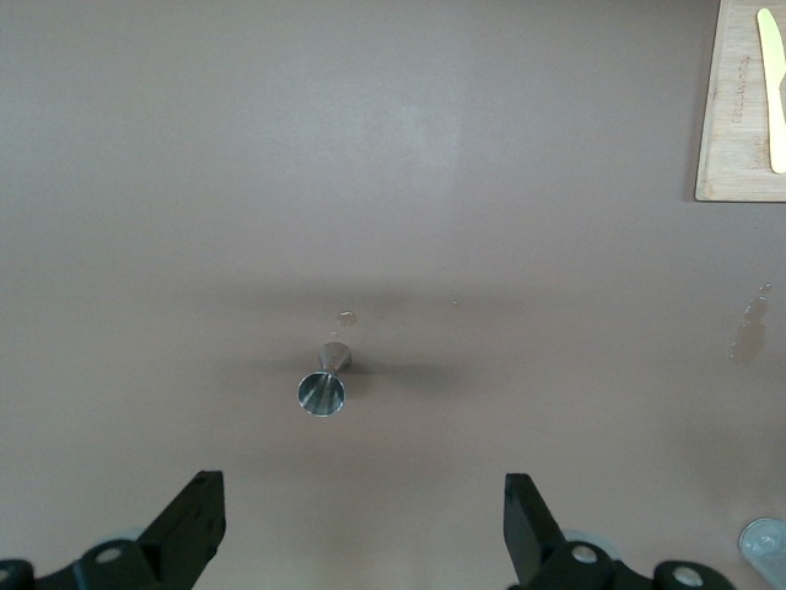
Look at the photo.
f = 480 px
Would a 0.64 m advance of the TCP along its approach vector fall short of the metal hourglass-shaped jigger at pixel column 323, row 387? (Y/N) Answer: N
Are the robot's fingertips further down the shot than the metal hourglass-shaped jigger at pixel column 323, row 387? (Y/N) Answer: Y
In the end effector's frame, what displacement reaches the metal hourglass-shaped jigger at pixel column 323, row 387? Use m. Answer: left 0.065, down 0.054, forward 0.314
